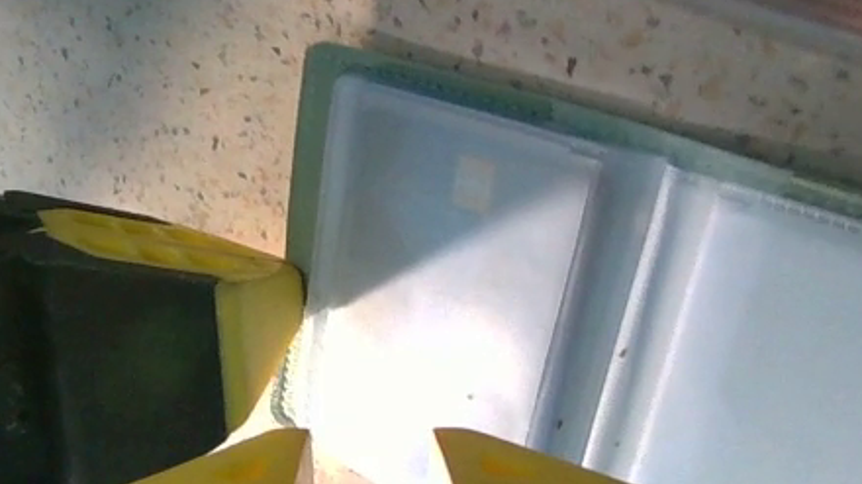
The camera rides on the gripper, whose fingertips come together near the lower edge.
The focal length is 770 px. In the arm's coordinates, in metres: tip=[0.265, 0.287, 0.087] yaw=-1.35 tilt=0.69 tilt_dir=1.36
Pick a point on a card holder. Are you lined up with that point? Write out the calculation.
Card holder: pixel (514, 275)
Going straight down, the gripper lands at: (581, 310)
Error right in the picture ≈ -0.013 m
Error up in the picture ≈ 0.005 m
Picture right, in the arm's axes = (cos(yaw), sin(yaw)) = (cos(-1.35), sin(-1.35)) = (0.219, -0.976)
Picture up, in the arm's axes = (-sin(yaw), cos(yaw)) = (0.976, 0.219)
Move = error right × picture right + error up × picture up = -0.013 × (0.219, -0.976) + 0.005 × (0.976, 0.219) = (0.002, 0.014) m
New position = tip + move = (0.265, 0.287) + (0.002, 0.014) = (0.267, 0.301) m
Length of the move = √(0.002² + 0.014²) = 0.014 m
Lined up (within 0.02 m)? 0.014 < 0.02, so yes
